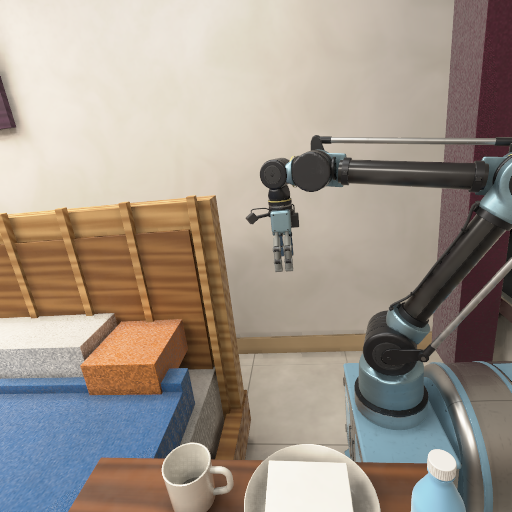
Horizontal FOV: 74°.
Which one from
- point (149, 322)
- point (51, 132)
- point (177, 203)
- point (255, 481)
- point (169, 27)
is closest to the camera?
point (255, 481)

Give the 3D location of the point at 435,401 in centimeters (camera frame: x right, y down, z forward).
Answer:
(53.0, 43.0, 100.7)

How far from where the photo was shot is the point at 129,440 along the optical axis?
96.1 cm

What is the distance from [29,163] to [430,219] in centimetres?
240.9

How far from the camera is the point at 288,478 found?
21.64 inches

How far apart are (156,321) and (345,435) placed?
105.7 cm

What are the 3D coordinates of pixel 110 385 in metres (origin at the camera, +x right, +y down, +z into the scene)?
(-0.486, 0.433, 1.139)

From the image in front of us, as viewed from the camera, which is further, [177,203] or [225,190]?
[225,190]

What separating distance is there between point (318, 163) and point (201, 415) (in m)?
0.944

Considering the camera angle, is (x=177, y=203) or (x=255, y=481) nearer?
(x=255, y=481)

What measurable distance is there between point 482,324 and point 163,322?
4.435ft

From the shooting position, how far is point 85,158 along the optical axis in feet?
6.689

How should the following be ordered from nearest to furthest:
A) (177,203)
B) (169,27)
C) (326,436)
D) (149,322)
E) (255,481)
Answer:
1. (255,481)
2. (177,203)
3. (149,322)
4. (326,436)
5. (169,27)

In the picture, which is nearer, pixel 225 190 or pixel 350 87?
pixel 350 87

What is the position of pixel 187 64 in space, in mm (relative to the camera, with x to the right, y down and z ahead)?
(-364, -1016, 1810)

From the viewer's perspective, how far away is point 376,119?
1.798m

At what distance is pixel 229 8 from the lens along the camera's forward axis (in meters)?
1.705

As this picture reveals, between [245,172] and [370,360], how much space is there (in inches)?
53.18

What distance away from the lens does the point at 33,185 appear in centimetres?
213.2

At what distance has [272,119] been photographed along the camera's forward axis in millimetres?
1853

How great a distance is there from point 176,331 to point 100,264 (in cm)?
39.3

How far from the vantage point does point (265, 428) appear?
172.6 centimetres

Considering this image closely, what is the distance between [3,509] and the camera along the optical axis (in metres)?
0.806
